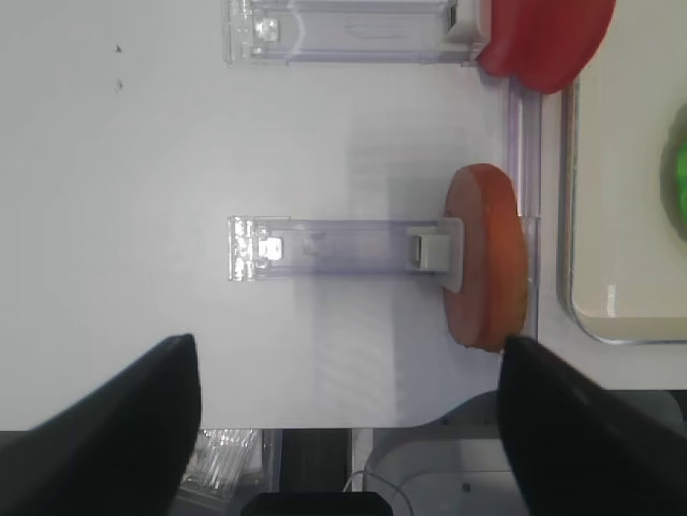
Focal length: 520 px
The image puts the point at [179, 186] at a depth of 31 cm.
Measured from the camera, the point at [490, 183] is 24 cm away.
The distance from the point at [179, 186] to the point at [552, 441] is 27 cm.
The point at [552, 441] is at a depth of 9 cm.
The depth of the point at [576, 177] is 32 cm.
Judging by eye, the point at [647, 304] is 33 cm from the camera.
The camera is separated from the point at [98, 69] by 31 cm.
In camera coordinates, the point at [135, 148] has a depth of 31 cm.
